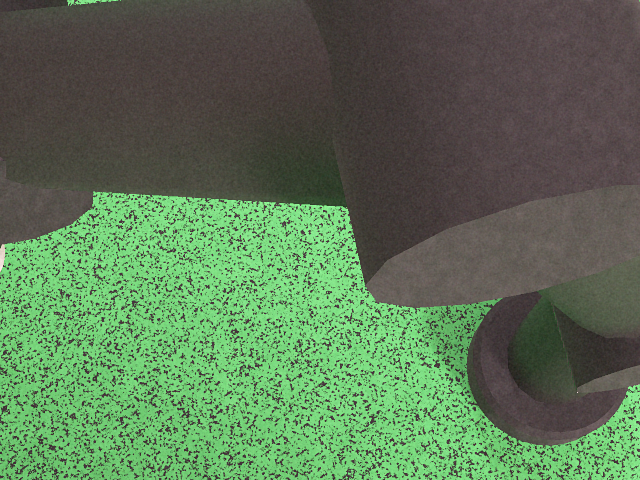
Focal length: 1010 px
Operator: How much larger is the depth of the spot at pixel (499, 386) than that of the spot at pixel (422, 15)? Don't use digits.
Robot: forty-one centimetres
Operator: How much larger is the depth of the spot at pixel (19, 471) than that of the spot at pixel (581, 260)? Don't use digits.
Robot: thirty-nine centimetres
Operator: How much larger is the depth of the spot at pixel (312, 145) than that of the spot at pixel (533, 9)? Don't use digits.
Robot: three centimetres
Operator: does the spot at pixel (537, 178) sit further than 10 centimetres away from the lens
Robot: yep
Operator: how far is the spot at pixel (499, 386) from the spot at pixel (537, 178) in real life
Don't use digits.
Robot: forty-four centimetres
